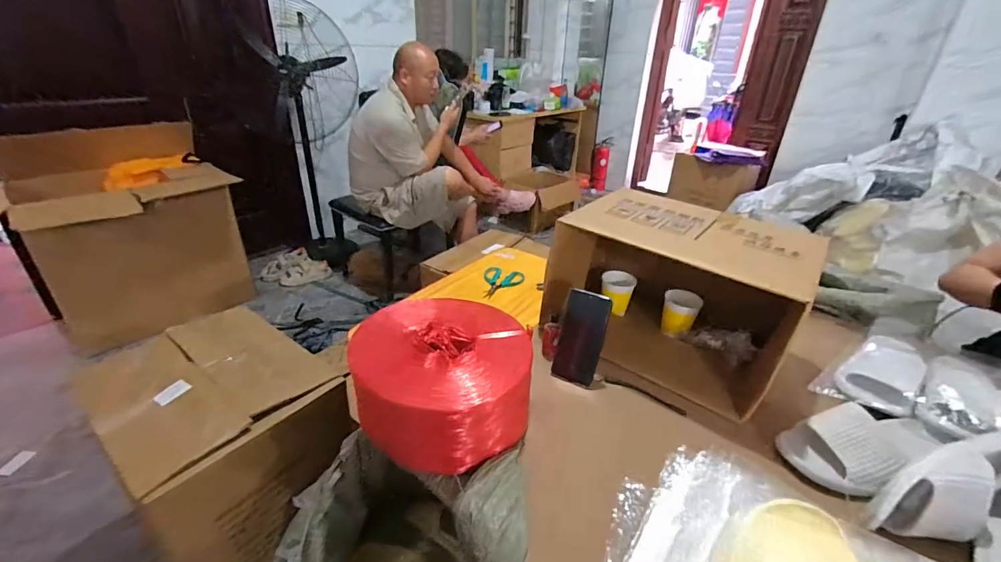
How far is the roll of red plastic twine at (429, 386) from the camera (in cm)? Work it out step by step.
Edge pixels: (348, 368), (532, 368)
Physical span parallel to the image plane ≈ 29.1 cm
Apparent span = 532 - 348 = 184 px
Focal length ≈ 440 px
Distance = focal length × physical span / apparent span = 440 × 29.1 / 184 = 69.6 cm
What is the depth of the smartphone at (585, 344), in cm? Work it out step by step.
Edge pixels: (593, 292), (571, 383)
Physical span parallel to the image plane ≈ 16.5 cm
Apparent span = √((593 - 571)² + (383 - 292)²) = 94 px
Distance = focal length × physical span / apparent span = 440 × 16.5 / 94 = 77.2 cm
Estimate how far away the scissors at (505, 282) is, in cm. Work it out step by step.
Edge pixels: (485, 295), (525, 277)
Physical span parallel to the image plane ≈ 11.3 cm
Apparent span = √((525 - 485)² + (295 - 277)²) = 44 px
Distance = focal length × physical span / apparent span = 440 × 11.3 / 44 = 113.0 cm
